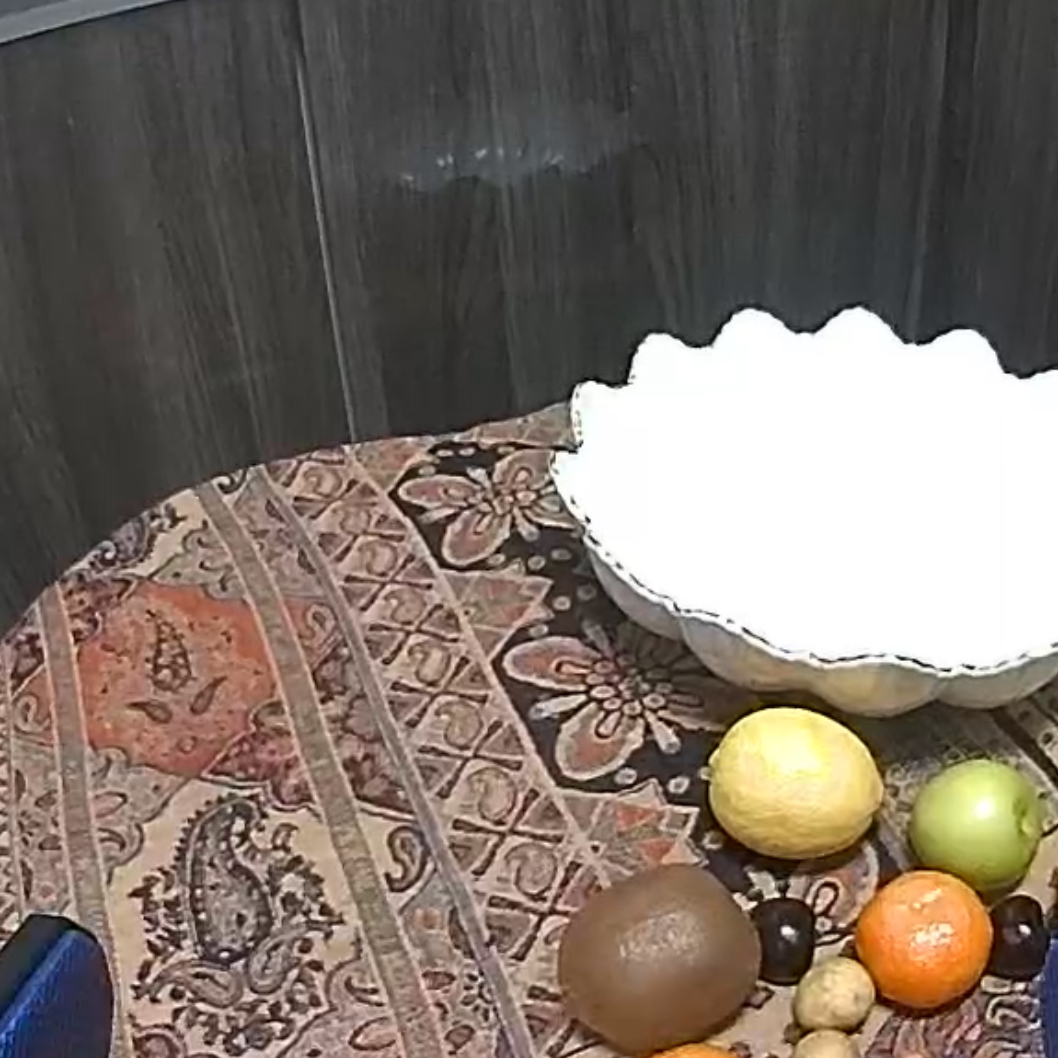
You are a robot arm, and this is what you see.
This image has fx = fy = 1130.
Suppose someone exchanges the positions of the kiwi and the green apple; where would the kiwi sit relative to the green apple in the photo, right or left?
Right.
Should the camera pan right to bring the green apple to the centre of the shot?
Yes.
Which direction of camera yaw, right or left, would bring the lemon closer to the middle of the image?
Right.
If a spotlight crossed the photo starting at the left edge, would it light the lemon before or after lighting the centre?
After.
